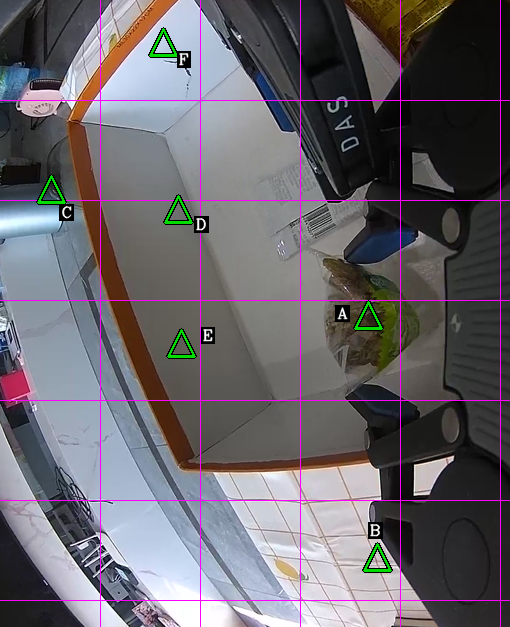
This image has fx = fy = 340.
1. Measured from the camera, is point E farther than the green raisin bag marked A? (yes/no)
yes
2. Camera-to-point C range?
128.5 centimeters
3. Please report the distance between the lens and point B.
26.1 centimeters
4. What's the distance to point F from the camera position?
18.6 centimeters
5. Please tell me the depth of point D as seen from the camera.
29.0 centimeters
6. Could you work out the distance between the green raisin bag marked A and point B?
28.6 centimeters
